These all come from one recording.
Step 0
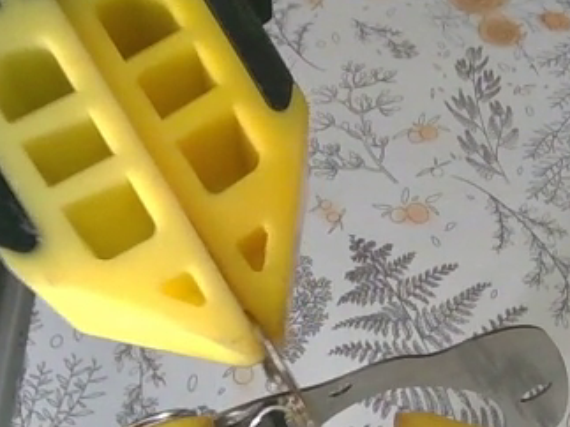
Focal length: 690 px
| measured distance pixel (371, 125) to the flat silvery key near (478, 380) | 0.162 metres. |
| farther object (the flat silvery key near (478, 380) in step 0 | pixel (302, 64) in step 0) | Pixel (302, 64) in step 0. |
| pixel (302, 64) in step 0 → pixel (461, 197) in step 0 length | 0.140 metres. |
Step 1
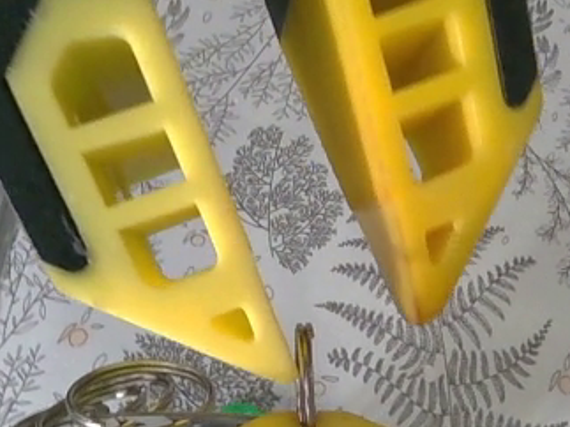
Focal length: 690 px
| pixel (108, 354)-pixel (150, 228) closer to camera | Pixel (150, 228). |
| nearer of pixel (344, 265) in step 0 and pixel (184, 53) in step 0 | Pixel (184, 53) in step 0. |
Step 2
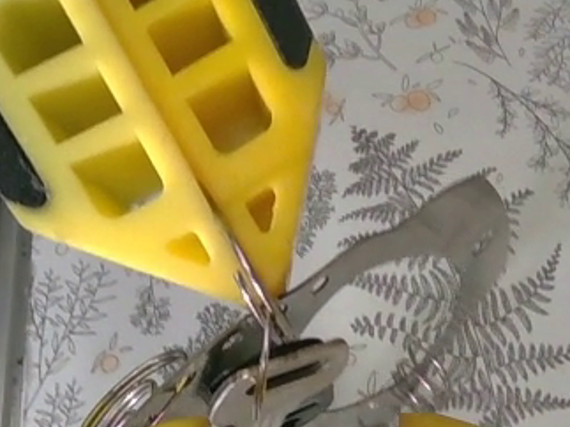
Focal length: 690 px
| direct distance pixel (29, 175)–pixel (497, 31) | 0.318 metres. |
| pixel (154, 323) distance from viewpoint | 0.300 metres. |
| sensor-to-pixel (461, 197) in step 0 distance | 0.360 metres. |
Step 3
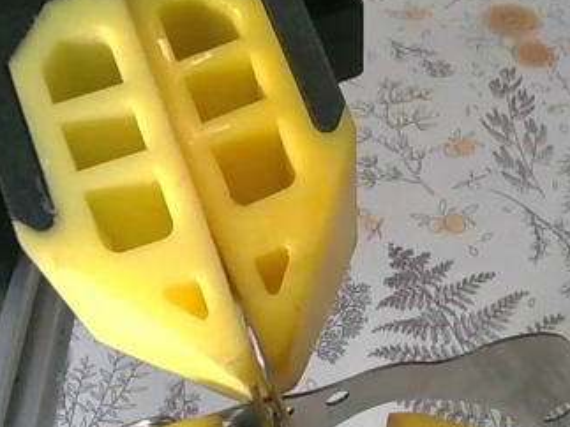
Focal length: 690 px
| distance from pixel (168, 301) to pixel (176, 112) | 0.028 metres. |
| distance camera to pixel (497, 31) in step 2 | 0.364 metres. |
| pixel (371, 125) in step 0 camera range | 0.397 metres. |
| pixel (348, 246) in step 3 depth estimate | 0.109 metres. |
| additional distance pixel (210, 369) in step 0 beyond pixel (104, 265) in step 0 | 0.213 metres. |
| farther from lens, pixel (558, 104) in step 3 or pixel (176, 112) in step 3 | Pixel (558, 104) in step 3. |
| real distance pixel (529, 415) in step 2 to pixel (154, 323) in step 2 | 0.158 metres. |
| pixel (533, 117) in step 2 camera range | 0.335 metres. |
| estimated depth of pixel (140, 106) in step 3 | 0.101 metres. |
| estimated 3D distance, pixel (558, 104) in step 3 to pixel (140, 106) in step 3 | 0.371 metres. |
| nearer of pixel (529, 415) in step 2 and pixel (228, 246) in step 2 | Pixel (228, 246) in step 2. |
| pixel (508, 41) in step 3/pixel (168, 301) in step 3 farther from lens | Pixel (508, 41) in step 3. |
